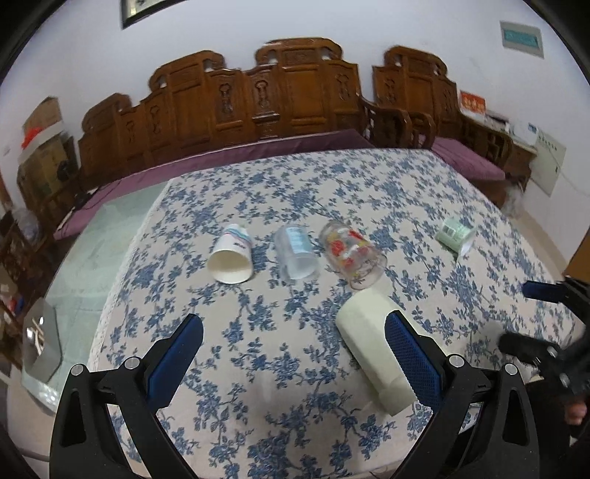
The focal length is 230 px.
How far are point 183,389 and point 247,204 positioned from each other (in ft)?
1.329

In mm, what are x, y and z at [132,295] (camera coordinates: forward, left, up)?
(344, 307, -86)

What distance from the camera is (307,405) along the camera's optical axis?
21.6cm

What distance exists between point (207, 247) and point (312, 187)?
289 mm

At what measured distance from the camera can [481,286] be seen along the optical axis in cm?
29.3

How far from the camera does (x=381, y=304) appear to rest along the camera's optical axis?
235mm

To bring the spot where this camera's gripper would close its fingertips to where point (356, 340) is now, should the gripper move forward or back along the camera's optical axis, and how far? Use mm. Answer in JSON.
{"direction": "forward", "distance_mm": 97}

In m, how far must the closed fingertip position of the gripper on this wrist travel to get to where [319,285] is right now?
0.213

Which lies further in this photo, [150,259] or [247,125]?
[247,125]

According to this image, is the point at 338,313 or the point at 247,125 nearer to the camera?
the point at 338,313

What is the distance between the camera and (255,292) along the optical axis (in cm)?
34.0

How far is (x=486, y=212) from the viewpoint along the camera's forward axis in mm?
434

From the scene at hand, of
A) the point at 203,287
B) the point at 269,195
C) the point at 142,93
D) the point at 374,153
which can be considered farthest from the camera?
the point at 142,93

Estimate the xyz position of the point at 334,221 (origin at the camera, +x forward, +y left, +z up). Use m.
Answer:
(0.362, -0.065, 0.048)

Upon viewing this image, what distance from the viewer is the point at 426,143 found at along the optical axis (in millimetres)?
792

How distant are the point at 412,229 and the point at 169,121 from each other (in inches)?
57.74

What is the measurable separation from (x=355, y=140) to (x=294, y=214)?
89.2cm

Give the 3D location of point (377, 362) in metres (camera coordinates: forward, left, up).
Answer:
(0.197, -0.082, -0.112)

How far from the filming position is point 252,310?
0.316m

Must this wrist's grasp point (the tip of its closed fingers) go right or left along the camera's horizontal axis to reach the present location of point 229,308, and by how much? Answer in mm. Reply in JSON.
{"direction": "left", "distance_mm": 96}

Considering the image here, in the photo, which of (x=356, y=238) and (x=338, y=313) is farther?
(x=356, y=238)

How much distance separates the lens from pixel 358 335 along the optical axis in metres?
0.226

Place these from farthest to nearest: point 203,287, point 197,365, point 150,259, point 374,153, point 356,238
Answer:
1. point 374,153
2. point 150,259
3. point 203,287
4. point 356,238
5. point 197,365

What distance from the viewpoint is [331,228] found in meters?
0.349

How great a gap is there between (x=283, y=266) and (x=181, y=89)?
1388 millimetres

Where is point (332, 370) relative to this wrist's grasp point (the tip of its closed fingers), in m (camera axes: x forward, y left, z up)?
(0.115, -0.047, -0.111)

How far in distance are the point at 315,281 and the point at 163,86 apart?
1.527m
